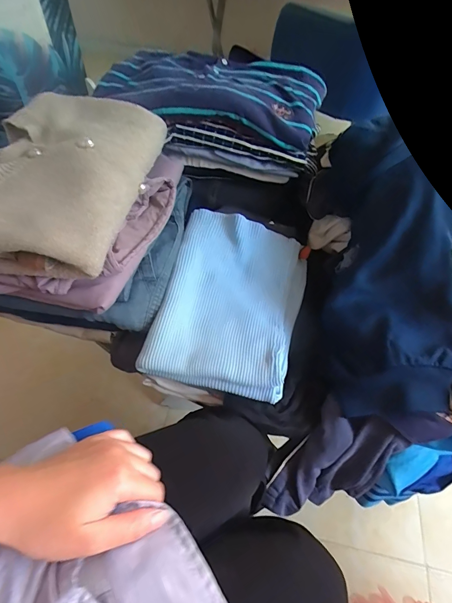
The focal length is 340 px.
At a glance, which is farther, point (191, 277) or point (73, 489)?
point (191, 277)

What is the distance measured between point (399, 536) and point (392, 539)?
0.055ft

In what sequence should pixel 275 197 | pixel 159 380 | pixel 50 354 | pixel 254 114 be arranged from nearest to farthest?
pixel 159 380, pixel 254 114, pixel 275 197, pixel 50 354

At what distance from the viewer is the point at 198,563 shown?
9.89 inches

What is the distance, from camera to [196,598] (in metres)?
0.237

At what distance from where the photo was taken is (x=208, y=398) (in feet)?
1.363

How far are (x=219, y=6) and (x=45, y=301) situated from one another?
6.817 ft

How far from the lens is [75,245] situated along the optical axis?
320 mm

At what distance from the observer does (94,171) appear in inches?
14.25

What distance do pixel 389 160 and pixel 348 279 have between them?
0.163 metres

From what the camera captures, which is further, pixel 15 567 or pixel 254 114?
pixel 254 114

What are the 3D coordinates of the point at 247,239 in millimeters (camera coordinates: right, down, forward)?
(32, -93, 510)

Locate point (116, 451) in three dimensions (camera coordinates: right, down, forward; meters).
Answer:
(-0.087, 0.120, 0.272)

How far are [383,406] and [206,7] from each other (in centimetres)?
208.7

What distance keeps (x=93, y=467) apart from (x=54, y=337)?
0.932 m

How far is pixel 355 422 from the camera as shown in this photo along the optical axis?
0.382 meters

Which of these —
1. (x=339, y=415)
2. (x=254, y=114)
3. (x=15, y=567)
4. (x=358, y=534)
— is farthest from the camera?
(x=358, y=534)

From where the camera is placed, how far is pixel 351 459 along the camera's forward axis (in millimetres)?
382

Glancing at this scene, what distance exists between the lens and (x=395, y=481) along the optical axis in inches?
14.66

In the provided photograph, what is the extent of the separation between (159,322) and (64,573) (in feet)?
0.794

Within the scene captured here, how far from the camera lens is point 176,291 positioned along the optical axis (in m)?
0.441

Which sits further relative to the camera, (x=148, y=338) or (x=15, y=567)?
(x=148, y=338)

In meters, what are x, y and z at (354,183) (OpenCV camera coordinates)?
(0.174, -0.160, 0.459)
